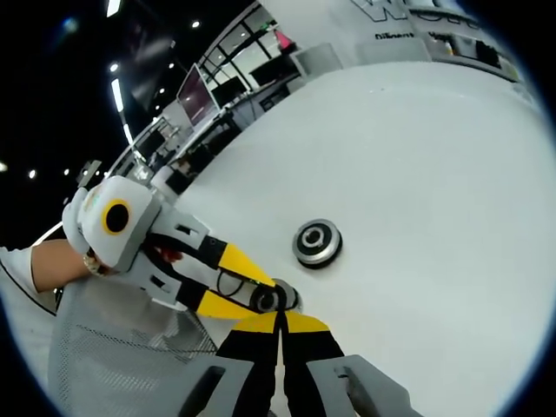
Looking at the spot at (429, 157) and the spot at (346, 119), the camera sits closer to the spot at (429, 157).
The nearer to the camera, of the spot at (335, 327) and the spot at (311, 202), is the spot at (335, 327).
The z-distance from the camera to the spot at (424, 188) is 14 cm.
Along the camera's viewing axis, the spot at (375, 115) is 26 cm out.
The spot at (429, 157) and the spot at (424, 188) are 6 cm apart.
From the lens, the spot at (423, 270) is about 10 cm away.
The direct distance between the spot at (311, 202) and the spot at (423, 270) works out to 14 cm.
